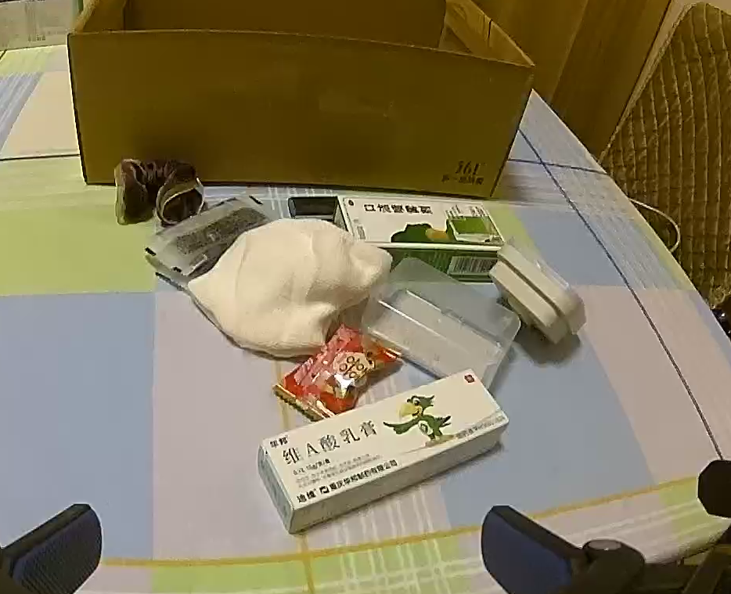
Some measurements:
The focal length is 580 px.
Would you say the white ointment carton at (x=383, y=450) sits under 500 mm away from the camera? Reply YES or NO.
YES

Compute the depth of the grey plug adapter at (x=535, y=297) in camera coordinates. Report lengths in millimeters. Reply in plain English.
In this image, the depth of the grey plug adapter at (x=535, y=297) is roughly 348 mm.

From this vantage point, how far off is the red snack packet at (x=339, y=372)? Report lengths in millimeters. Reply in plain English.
The range from the camera to the red snack packet at (x=339, y=372) is 315 mm.

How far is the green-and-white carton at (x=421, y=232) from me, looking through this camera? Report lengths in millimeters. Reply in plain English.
Looking through the camera, the green-and-white carton at (x=421, y=232) is about 394 mm away.

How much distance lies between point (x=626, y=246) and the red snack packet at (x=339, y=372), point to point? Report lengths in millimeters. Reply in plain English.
Measured in 3D, the distance from point (x=626, y=246) to the red snack packet at (x=339, y=372) is 332 mm.

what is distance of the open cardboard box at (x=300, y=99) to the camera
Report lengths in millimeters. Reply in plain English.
The distance between the lens and the open cardboard box at (x=300, y=99) is 398 mm.

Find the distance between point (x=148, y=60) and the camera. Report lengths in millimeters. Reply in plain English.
Measured from the camera, point (x=148, y=60) is 353 mm away.

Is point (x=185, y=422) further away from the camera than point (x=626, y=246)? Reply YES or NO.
NO

